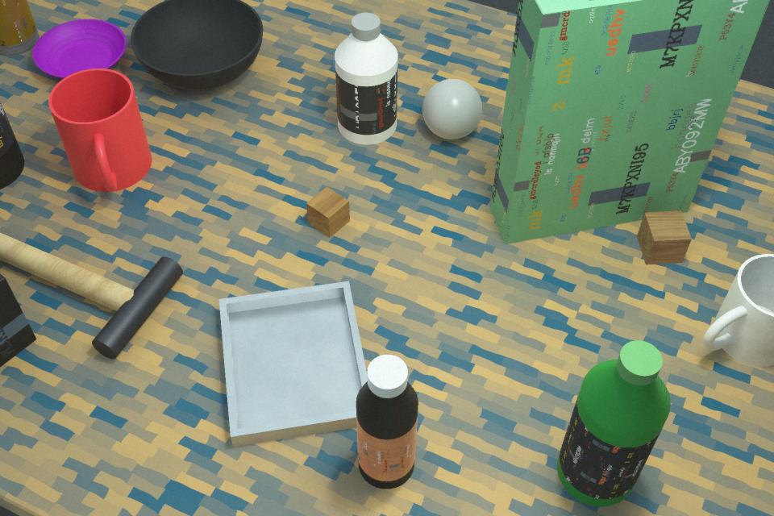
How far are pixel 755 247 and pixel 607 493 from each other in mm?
347

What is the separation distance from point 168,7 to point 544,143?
0.535 metres

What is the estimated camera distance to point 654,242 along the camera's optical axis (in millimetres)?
918

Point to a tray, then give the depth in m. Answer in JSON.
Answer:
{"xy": [291, 363], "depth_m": 0.866}

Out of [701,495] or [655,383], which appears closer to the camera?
[655,383]

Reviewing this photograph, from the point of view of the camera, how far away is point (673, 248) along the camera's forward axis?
0.929 meters

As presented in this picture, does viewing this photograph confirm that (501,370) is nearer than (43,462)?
No

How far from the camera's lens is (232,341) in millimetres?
881

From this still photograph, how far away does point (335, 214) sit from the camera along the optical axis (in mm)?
949

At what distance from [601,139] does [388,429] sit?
1.151 ft

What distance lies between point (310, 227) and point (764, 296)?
1.495 ft

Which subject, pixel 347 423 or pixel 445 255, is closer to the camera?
pixel 347 423

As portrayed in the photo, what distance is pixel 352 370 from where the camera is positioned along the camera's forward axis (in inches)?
33.93

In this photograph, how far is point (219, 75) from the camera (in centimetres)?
105.4

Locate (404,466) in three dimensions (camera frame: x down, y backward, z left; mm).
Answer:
(172, -769, -14)

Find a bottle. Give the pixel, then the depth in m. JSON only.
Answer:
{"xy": [614, 426], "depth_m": 0.686}

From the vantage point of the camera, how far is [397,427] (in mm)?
711

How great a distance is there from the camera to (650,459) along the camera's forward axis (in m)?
0.810

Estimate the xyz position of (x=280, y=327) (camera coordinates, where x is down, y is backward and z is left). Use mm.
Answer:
(67, -891, 102)
